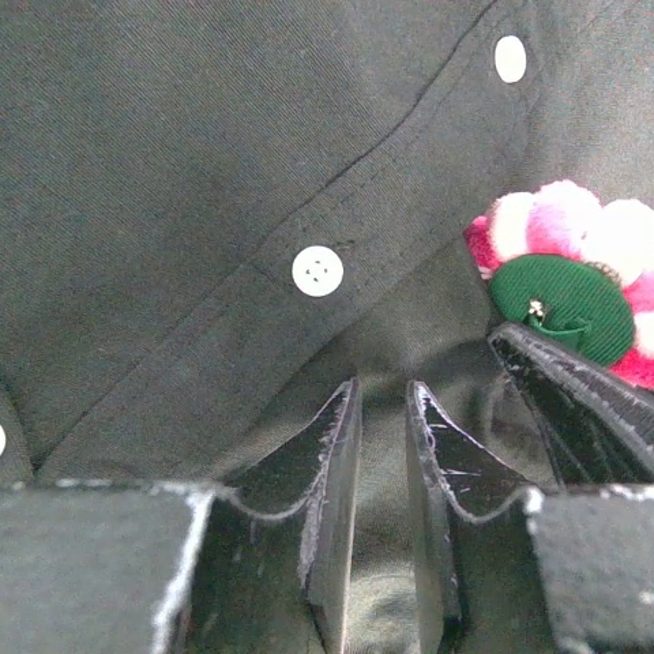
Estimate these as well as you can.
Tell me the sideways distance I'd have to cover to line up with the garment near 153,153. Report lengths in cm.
left 4.2 cm
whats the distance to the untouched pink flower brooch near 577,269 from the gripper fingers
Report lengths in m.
0.062 m
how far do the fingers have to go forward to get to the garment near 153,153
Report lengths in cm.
0.8 cm
